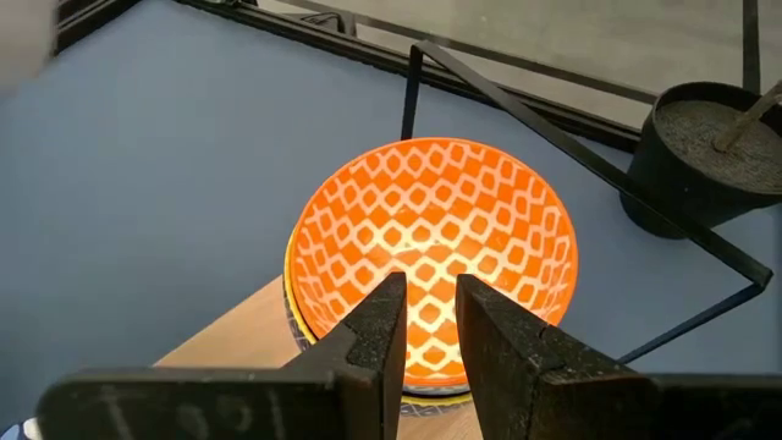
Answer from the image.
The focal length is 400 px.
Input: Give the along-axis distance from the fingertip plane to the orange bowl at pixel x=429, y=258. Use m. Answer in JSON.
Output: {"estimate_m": 0.089}
